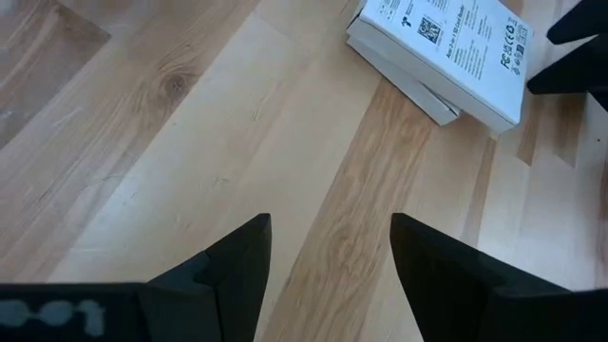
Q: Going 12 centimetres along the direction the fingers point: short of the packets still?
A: nope
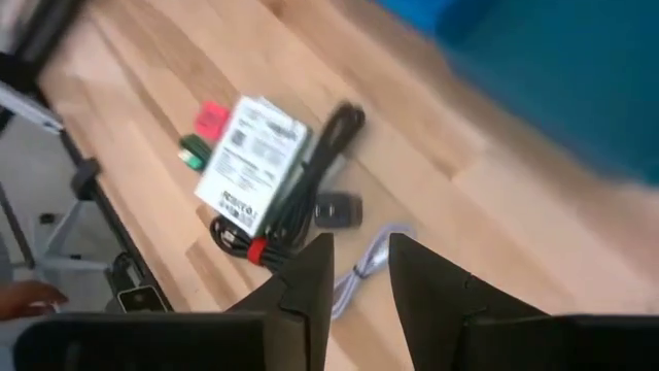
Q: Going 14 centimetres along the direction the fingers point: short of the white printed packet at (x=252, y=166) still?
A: yep
